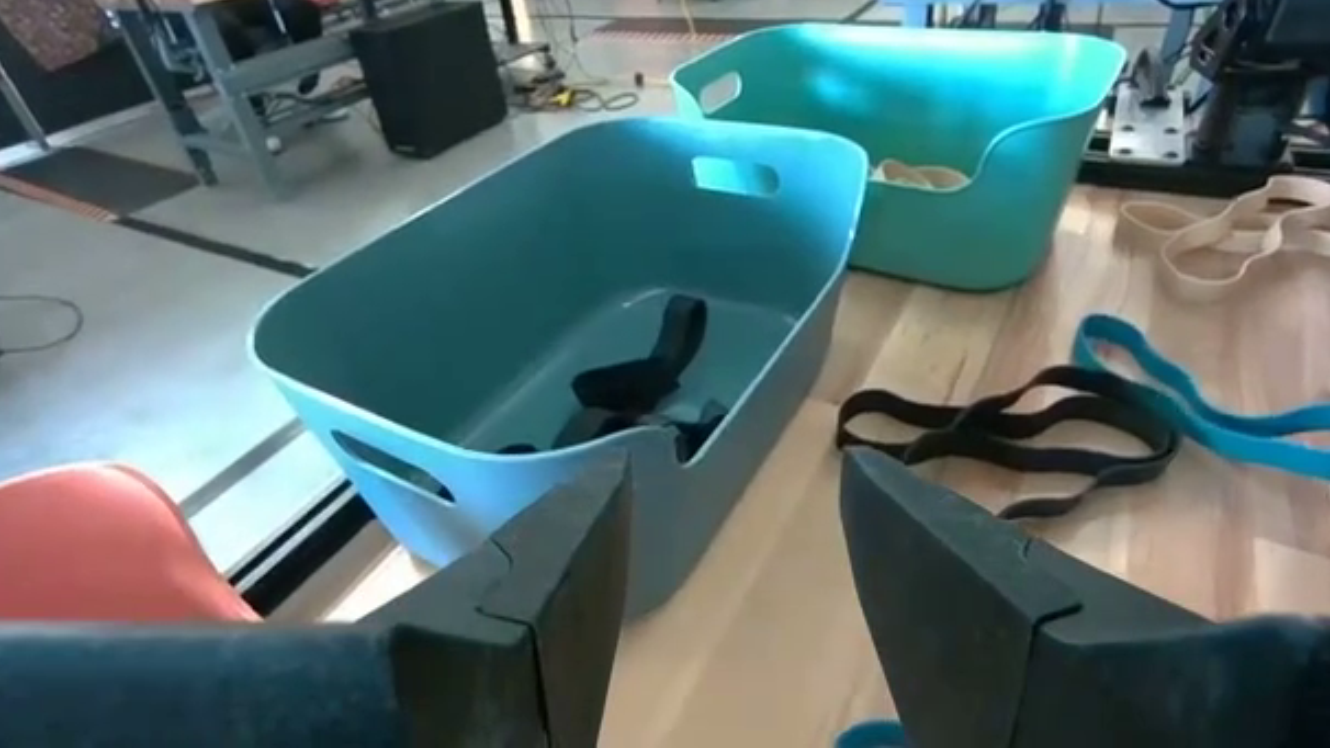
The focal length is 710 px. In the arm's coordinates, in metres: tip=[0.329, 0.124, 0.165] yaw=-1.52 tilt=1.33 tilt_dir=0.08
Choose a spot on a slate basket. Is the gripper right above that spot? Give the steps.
Slate basket: at (523, 334)
Where the gripper would land: below the image
Offset right in the image ≈ -0.119 m
Offset up in the image ≈ 0.276 m
Image right, in the arm's axes = (cos(yaw), sin(yaw)) = (cos(-1.52), sin(-1.52)) = (0.051, -0.999)
Image up, in the arm's axes = (-sin(yaw), cos(yaw)) = (0.999, 0.051)
Move = offset right × image right + offset up × image up = -0.119 × (0.051, -0.999) + 0.276 × (0.999, 0.051) = (0.270, 0.133) m
New position = tip + move = (0.329, 0.124) + (0.270, 0.133) = (0.599, 0.257) m
Distance to move = √(0.270² + 0.133²) = 0.301 m
Lined up (within 0.02 m)? 0.301 ≥ 0.02, so no
